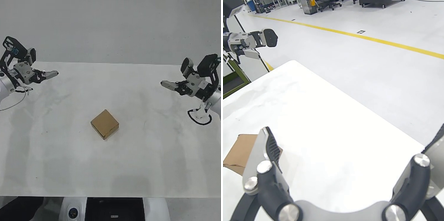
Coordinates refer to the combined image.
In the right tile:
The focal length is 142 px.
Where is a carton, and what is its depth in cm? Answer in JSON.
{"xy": [238, 151], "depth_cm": 31.0}
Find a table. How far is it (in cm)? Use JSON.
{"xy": [312, 101], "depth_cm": 49.3}
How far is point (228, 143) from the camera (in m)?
0.434
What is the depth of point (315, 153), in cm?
36.2
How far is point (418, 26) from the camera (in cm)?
213.5
